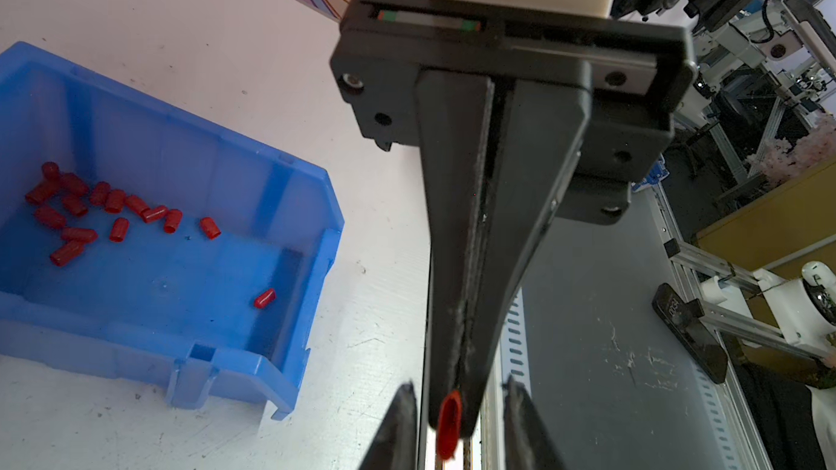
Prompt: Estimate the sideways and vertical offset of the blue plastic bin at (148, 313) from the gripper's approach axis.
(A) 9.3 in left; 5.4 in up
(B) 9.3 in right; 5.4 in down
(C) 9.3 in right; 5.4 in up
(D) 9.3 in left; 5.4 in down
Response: (D) 9.3 in left; 5.4 in down

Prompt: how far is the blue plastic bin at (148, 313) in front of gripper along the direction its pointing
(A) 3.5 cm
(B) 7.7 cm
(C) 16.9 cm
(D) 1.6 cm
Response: (C) 16.9 cm

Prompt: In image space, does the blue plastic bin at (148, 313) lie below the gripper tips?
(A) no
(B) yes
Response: (A) no

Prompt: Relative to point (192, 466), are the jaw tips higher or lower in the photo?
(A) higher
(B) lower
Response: (A) higher

